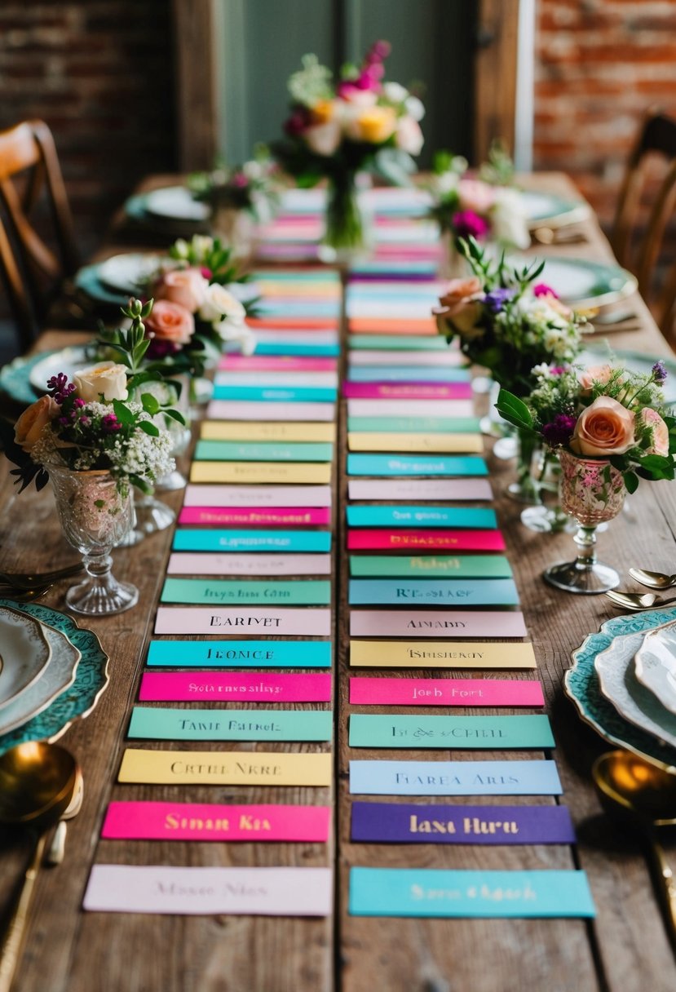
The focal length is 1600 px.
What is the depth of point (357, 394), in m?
1.735
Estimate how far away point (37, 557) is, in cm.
139.5
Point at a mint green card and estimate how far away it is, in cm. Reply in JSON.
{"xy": [449, 731], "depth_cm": 116.6}
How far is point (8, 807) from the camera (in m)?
1.075
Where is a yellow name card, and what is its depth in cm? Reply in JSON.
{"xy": [225, 768], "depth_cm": 113.0}
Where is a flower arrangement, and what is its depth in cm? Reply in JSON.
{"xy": [506, 318], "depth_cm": 147.6}
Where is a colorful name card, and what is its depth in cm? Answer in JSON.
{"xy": [209, 891], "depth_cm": 103.3}
